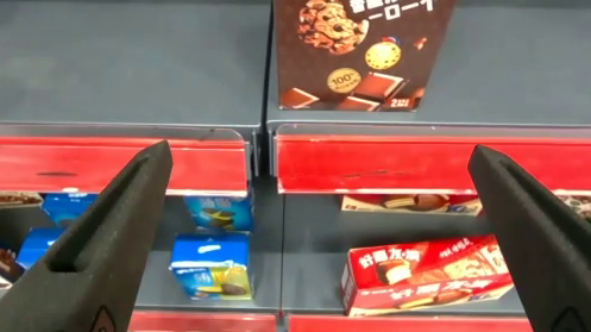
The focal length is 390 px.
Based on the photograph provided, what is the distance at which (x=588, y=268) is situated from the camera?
0.262 ft

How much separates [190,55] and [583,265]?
284 millimetres

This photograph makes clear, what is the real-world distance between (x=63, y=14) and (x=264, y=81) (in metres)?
0.19

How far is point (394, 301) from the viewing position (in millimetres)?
521

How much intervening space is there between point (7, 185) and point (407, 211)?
0.55m

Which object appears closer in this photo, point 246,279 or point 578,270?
point 578,270

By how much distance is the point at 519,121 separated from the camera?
0.25 m

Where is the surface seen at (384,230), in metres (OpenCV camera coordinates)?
(0.145, 0.106, 0.636)

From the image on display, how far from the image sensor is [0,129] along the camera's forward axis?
0.26m

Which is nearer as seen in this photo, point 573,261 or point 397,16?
point 573,261

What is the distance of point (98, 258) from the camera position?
0.08 meters

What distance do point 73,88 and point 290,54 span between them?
167 mm

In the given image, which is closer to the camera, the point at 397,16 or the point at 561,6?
the point at 397,16

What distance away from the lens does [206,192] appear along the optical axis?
0.27 m

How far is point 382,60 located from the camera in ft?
0.73

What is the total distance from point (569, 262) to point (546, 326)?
17 mm

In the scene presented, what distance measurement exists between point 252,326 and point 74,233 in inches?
21.13

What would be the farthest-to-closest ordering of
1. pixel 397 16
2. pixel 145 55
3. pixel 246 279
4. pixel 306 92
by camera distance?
pixel 246 279 > pixel 145 55 > pixel 306 92 > pixel 397 16

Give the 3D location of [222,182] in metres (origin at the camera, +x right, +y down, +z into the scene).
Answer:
(-0.049, 0.011, 0.262)

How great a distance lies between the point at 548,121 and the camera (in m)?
0.25

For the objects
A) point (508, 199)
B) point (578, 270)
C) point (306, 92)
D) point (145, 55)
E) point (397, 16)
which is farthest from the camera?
point (145, 55)

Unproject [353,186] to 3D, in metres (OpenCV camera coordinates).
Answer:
(0.038, 0.013, 0.255)

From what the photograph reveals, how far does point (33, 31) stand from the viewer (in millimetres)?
315
